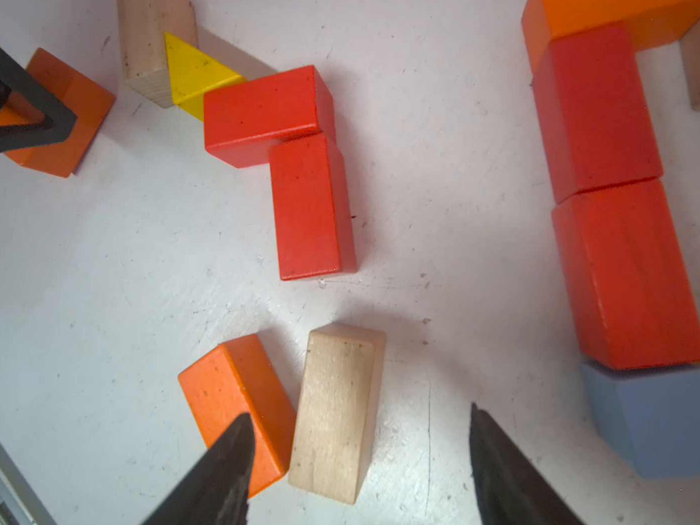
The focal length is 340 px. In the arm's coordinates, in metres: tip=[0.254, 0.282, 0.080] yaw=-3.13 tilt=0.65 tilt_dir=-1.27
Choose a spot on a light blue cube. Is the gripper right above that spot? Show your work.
Light blue cube: at (659, 415)
Where the gripper would land: (399, 375)
Gap right in the picture ≈ 0.091 m
Gap up in the picture ≈ -0.001 m
Picture right, in the arm's axes = (cos(yaw), sin(yaw)) = (cos(-3.13), sin(-3.13)) = (-1.000, -0.012)
Picture up, in the arm's axes = (-sin(yaw), cos(yaw)) = (0.012, -1.000)
Move = gap right × picture right + gap up × picture up = 0.091 × (-1.000, -0.012) + (-0.001) × (0.012, -1.000) = (-0.091, 0.000) m
Target = tip + move = (0.254, 0.282) + (-0.091, 0.000) = (0.163, 0.282) m
Length of the move = √((-0.091)² + 0.000²) = 0.091 m
Lined up (within 0.02 m)? 0.091 ≥ 0.02, so no
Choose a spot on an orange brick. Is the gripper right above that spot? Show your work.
Orange brick: at (229, 384)
Where the gripper would land: (399, 375)
Gap right in the picture ≈ -0.074 m
Gap up in the picture ≈ -0.002 m
Picture right, in the arm's axes = (cos(yaw), sin(yaw)) = (cos(-3.13), sin(-3.13)) = (-1.000, -0.012)
Picture up, in the arm's axes = (-sin(yaw), cos(yaw)) = (0.012, -1.000)
Move = gap right × picture right + gap up × picture up = -0.074 × (-1.000, -0.012) + (-0.002) × (0.012, -1.000) = (0.074, 0.003) m
Target = tip + move = (0.254, 0.282) + (0.074, 0.003) = (0.328, 0.285) m
Length of the move = √(0.074² + 0.003²) = 0.074 m
Lined up (within 0.02 m)? 0.074 ≥ 0.02, so no
